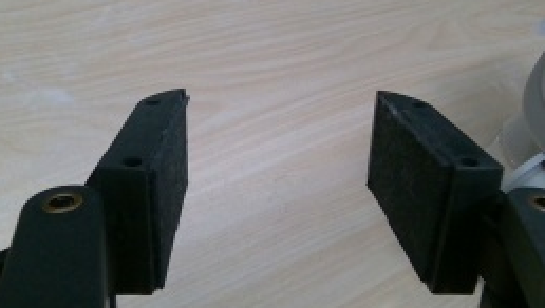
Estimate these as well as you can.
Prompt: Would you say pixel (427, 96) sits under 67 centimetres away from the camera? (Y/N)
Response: Y

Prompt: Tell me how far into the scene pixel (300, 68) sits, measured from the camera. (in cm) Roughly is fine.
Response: about 32 centimetres

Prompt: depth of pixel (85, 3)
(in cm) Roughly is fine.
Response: about 30 centimetres

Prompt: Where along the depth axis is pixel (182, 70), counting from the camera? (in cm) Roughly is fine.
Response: about 29 centimetres

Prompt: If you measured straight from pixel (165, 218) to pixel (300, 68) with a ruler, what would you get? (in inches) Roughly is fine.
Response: about 10 inches

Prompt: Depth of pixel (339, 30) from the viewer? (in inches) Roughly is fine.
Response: about 14 inches

